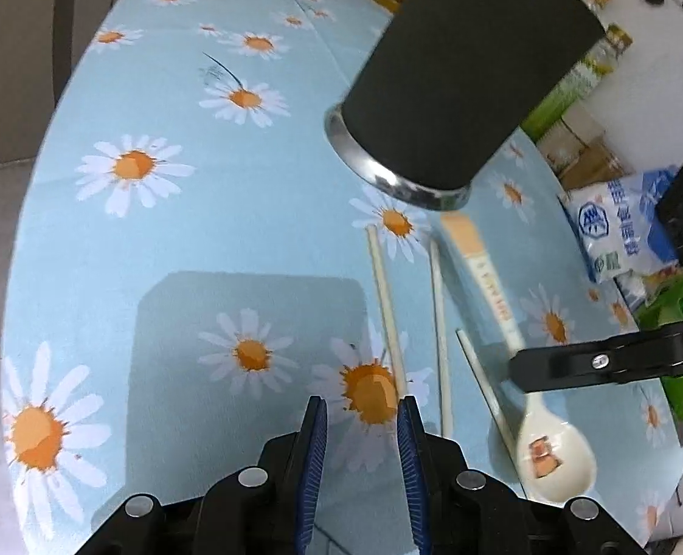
1. Distance of the black utensil holder @ column 469, row 67 from camera < 0.3 m?
yes
2. In terms of depth, which comes first from the camera: pixel column 265, row 167 or pixel column 474, row 186?
pixel column 265, row 167
3. Looking at this photo, would you say pixel column 195, row 368 is nearer to the camera than pixel column 633, row 533?
yes
4. 0.07 m: is pixel column 411, row 385 farther than that from the camera?
yes
